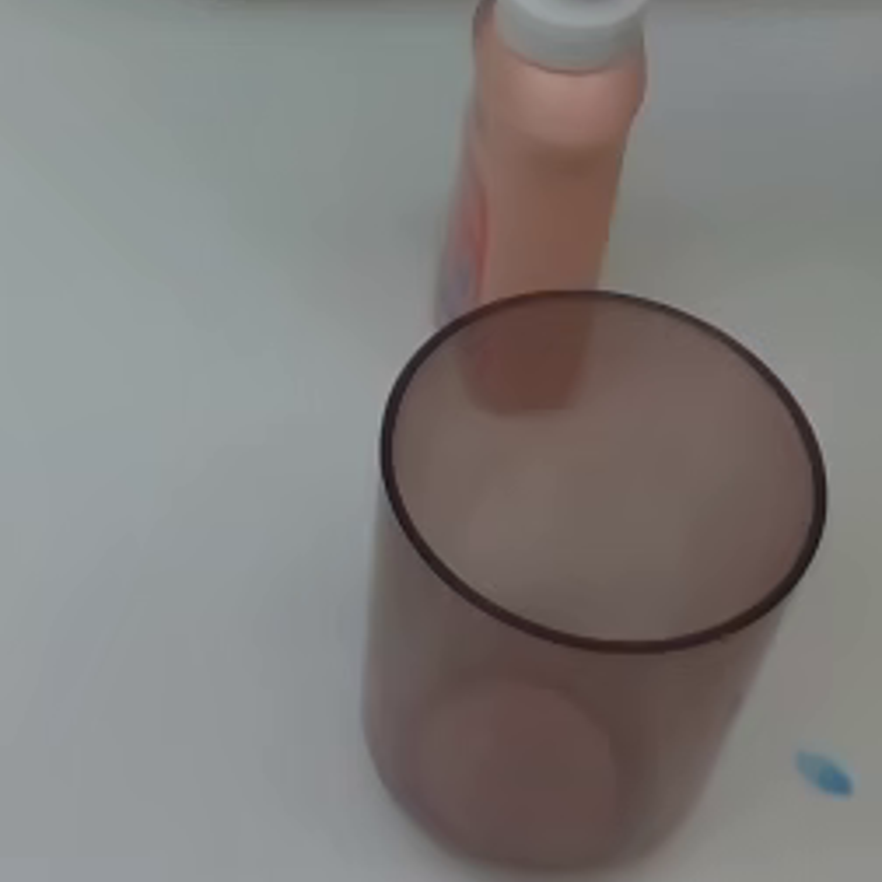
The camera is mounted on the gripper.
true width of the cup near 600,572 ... 6.8 cm
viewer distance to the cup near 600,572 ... 37.9 cm
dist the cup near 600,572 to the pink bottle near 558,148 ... 7.9 cm
